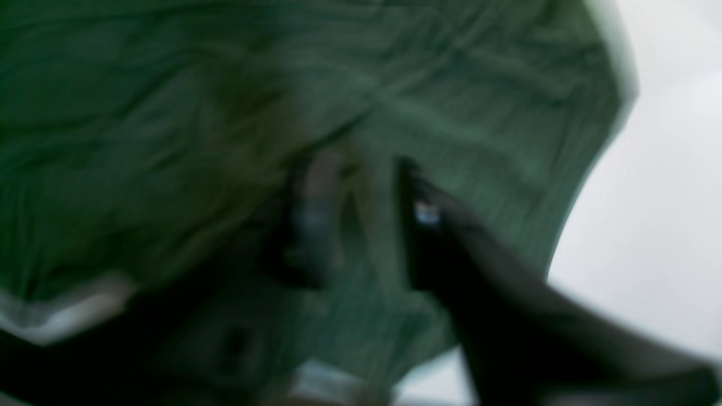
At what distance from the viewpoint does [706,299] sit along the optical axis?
0.275 metres

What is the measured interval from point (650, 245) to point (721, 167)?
0.091 metres

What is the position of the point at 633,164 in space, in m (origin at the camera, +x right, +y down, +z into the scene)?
(0.210, -0.030, 0.238)

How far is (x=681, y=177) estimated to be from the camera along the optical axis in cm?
24.8

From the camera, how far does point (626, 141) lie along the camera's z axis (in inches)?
9.21

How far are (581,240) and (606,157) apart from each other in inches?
2.58

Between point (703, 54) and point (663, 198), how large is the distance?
0.379 ft

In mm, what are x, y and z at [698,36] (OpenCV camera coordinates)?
(259, -129, 232)

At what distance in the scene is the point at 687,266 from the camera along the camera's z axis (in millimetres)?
265

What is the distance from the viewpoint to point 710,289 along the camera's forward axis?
0.900 feet

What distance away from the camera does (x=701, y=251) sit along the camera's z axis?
10.43 inches

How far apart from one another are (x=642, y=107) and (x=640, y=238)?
0.105 meters

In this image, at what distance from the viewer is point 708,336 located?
284 millimetres

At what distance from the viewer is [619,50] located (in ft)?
0.690

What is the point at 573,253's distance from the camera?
242 mm

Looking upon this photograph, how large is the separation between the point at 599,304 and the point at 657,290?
0.060 meters

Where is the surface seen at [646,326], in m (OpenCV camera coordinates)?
(0.250, 0.109, 0.268)

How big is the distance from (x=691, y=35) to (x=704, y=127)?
0.074 m
